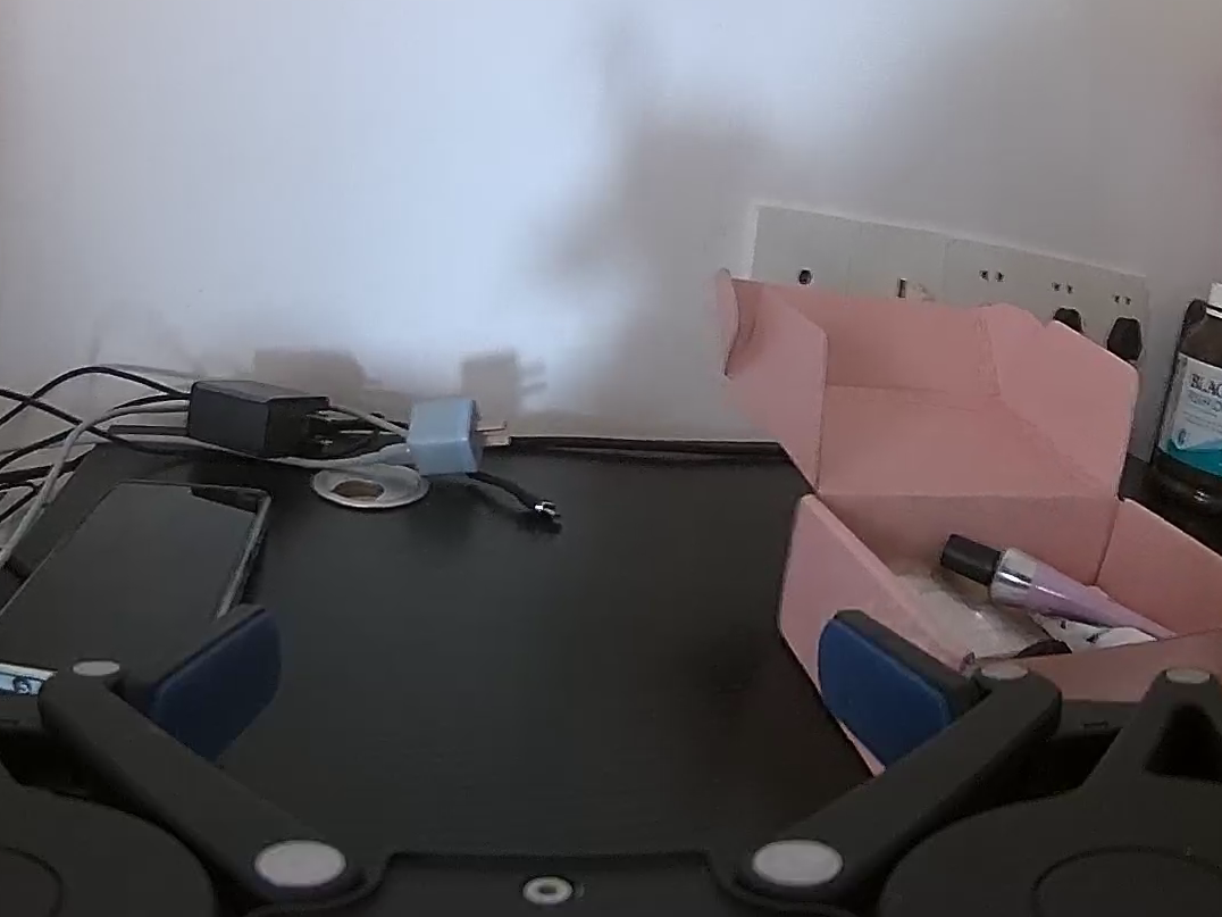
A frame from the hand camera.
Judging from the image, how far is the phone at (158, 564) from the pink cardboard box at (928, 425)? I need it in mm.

My estimate is 340 millimeters.

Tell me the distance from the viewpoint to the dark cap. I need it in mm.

It's 302 millimeters away.

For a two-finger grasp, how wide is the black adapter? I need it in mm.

It measures about 37 millimeters.

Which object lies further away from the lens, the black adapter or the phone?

The black adapter is further away.

